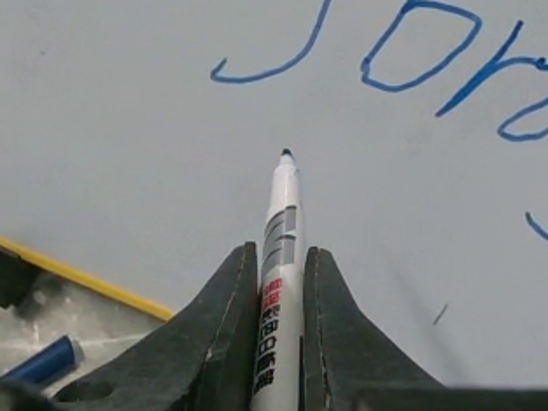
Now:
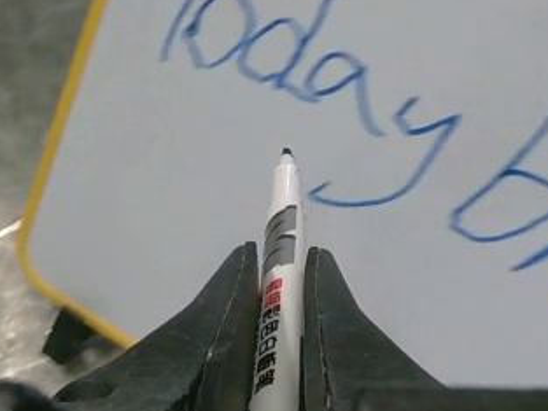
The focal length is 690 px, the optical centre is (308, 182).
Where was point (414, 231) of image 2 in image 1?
[325, 94]
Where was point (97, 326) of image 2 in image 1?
[36, 263]
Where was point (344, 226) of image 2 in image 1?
[249, 104]
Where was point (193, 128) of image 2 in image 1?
[79, 30]
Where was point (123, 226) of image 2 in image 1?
[36, 152]
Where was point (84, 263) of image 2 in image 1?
[8, 199]
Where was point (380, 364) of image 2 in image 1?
on the gripper
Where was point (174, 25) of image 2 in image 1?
out of view
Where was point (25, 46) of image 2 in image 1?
out of view
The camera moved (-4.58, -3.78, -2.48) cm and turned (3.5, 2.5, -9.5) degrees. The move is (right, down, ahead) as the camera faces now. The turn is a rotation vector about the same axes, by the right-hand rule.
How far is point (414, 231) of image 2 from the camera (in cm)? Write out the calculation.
Match in image 1: (325, 94)
Lens distortion: small
With the camera's turn undone = (325, 94) rotated by (-3.5, -2.5, 9.5) degrees = (306, 138)
Shift in x = 306 - 414 = -108 px
Pixels from centre = 306 - 308 = -2 px
Depth = (focal length * move right - pixels from centre * move ahead) / shift = (690 * (-4.58) - (-2) * (-2.48)) / (-108) = (-3160.2 - 4.96) / (-108) = -3165.16 / (-108) = 29.3 cm
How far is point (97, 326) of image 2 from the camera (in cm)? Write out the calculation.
Match in image 1: (36, 263)
Lens distortion: small
With the camera's turn undone = (36, 263) rotated by (-3.5, -2.5, 9.5) degrees = (-15, 258)
Shift in x = -15 - 97 = -112 px
Pixels from centre = -15 - 308 = -323 px
Depth = (focal length * move right - pixels from centre * move ahead) / shift = (690 * (-4.58) - (-323) * (-2.48)) / (-112) = (-3160.2 - 801.04) / (-112) = -3961.24 / (-112) = 35.4 cm
